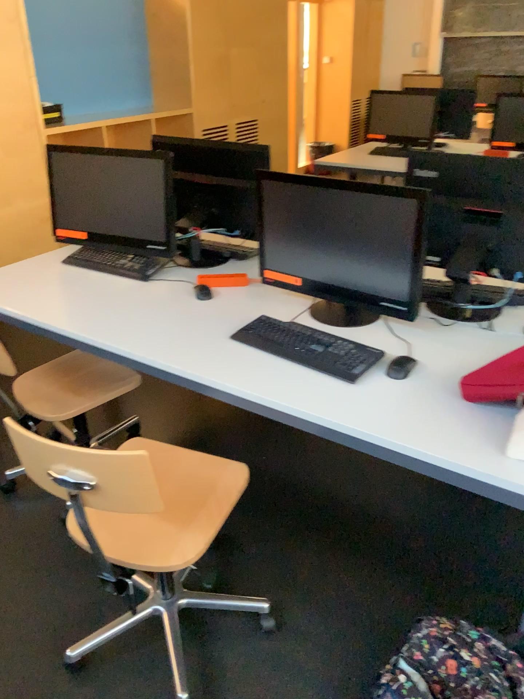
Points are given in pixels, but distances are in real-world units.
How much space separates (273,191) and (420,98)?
3220mm

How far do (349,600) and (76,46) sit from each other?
430cm

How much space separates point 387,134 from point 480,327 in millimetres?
3291

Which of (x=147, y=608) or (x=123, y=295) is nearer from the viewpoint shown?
(x=147, y=608)

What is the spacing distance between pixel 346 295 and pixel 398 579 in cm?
94

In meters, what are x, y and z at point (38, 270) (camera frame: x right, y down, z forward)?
(-0.92, -0.29, 2.38)

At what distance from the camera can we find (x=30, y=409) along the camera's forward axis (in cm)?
206

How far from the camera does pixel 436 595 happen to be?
1797 millimetres

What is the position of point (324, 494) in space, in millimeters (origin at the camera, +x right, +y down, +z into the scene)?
(246, 585, 2229)

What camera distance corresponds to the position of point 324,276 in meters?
1.85

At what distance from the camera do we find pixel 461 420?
1.39 m

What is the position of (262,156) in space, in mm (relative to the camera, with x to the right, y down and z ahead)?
(5, -748, 2330)

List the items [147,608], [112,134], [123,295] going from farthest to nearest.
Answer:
1. [112,134]
2. [123,295]
3. [147,608]

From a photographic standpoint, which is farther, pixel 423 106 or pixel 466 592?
pixel 423 106

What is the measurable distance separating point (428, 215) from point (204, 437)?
4.36ft

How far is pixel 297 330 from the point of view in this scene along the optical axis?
1822mm

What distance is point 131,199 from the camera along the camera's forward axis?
2236mm

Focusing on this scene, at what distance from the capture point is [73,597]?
1812 mm

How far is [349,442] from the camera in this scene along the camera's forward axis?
1.39 meters

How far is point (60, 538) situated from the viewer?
2.05m

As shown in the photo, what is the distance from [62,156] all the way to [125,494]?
64.1 inches

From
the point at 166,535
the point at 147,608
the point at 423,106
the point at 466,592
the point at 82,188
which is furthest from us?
the point at 423,106

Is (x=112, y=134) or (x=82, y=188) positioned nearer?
(x=82, y=188)
